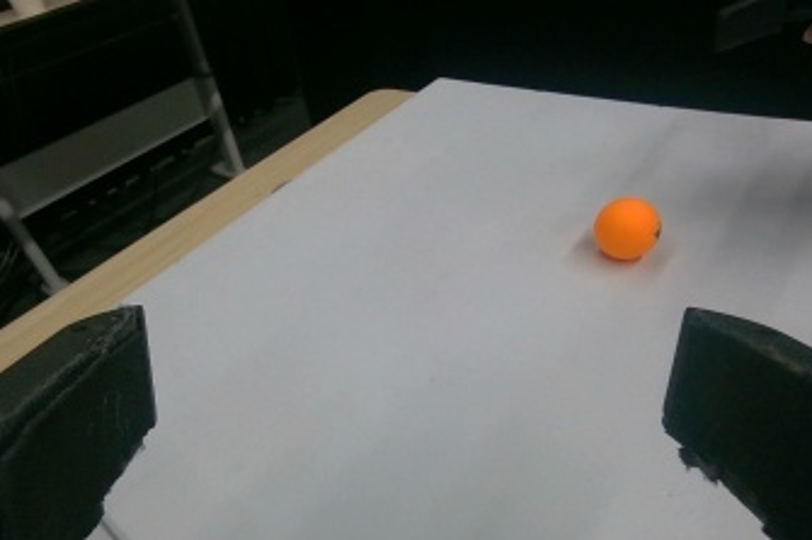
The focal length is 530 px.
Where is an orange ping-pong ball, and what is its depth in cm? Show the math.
Position in the image: (626, 226)
Opposite edges: (627, 197), (627, 260)
Apparent span = 260 - 197 = 63 px
Real span ≈ 4.1 cm
Depth = focal length · real span / apparent span = 530 · 4.1 / 63 = 34.5 cm
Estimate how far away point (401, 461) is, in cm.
27.2
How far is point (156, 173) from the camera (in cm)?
212.0
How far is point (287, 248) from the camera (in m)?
0.430
